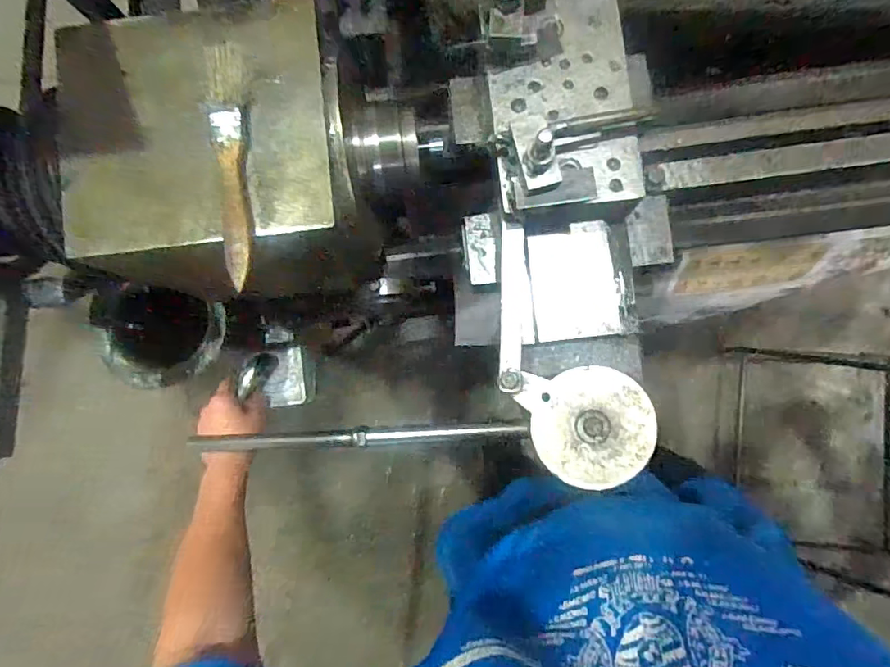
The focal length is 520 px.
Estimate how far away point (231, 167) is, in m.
0.323
